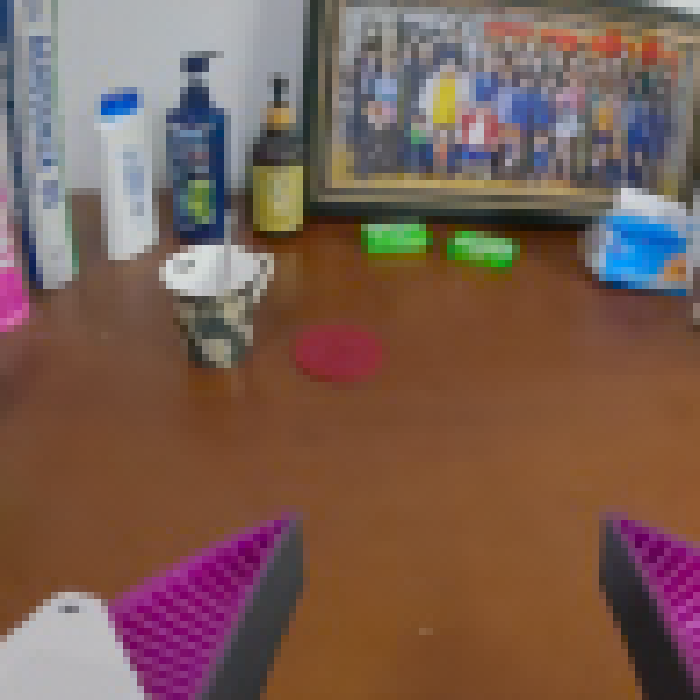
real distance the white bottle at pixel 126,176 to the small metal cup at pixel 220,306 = 276 mm
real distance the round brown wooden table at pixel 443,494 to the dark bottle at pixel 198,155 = 497 mm
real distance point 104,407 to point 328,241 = 389 mm
